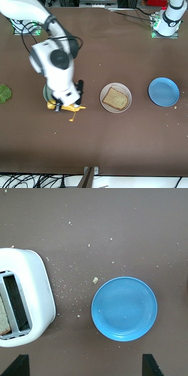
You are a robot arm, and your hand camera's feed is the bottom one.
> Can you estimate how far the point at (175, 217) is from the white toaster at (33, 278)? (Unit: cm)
approximately 44.3 cm
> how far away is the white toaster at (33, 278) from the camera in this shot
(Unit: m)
approximately 0.433 m
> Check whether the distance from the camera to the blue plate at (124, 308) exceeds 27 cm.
yes
